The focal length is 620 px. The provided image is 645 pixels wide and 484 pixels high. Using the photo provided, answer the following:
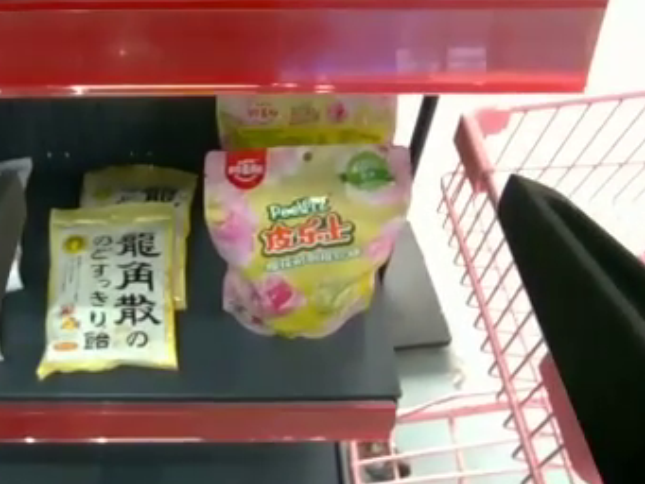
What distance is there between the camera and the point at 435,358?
1196 mm

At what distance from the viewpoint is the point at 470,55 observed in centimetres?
30.3

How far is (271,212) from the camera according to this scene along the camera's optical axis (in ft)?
1.724

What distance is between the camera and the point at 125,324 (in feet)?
1.926

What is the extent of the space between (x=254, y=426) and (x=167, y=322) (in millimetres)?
130

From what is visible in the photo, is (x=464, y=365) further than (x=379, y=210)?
Yes

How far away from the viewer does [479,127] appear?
0.539m

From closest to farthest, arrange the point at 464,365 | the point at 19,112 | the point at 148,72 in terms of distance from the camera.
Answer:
the point at 148,72
the point at 19,112
the point at 464,365

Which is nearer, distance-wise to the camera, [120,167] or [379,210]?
[379,210]

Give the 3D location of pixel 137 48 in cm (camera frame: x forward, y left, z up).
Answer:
(27.4, 8.7, 9.1)

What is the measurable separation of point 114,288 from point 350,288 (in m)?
0.236

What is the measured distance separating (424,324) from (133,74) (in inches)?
39.93

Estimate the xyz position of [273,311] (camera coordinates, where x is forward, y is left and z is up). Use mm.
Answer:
(597, 49, -66)

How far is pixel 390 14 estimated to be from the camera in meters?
0.286

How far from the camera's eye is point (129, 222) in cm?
64.8

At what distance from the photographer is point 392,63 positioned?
0.299 m

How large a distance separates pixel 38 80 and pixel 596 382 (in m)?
0.265

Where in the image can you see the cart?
(630, 108)
